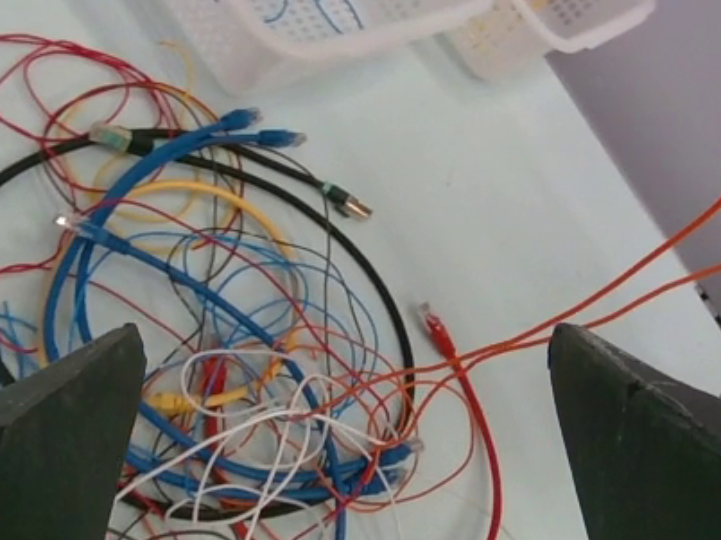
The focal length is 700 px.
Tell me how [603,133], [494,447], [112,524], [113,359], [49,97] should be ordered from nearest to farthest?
1. [113,359]
2. [112,524]
3. [49,97]
4. [494,447]
5. [603,133]

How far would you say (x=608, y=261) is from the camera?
68.7 centimetres

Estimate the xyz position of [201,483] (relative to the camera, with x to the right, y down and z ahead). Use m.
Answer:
(-0.086, 0.115, 0.378)

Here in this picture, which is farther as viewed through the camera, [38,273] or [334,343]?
[334,343]

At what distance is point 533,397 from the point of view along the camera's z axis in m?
0.559

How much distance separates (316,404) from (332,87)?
11.00 inches

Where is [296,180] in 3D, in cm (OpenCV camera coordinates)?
(-4.8, -6.7, 52.2)

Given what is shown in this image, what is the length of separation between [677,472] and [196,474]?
33.7cm

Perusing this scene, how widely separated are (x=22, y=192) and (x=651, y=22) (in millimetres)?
682

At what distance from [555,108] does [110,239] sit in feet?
1.726

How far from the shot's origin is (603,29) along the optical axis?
654 millimetres

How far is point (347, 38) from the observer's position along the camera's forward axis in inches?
17.91

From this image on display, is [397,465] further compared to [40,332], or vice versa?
[397,465]

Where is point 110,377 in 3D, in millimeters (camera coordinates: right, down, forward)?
(-46, 20, 128)

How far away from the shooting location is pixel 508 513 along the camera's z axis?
19.62 inches

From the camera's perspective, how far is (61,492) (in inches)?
4.23

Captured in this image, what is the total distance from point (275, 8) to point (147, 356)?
12.73 inches

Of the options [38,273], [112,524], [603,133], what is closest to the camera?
[112,524]

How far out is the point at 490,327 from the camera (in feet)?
1.855

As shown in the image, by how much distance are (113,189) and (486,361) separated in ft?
0.999

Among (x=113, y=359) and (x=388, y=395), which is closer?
(x=113, y=359)

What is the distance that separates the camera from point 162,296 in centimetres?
42.4

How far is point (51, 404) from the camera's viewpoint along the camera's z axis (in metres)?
0.103
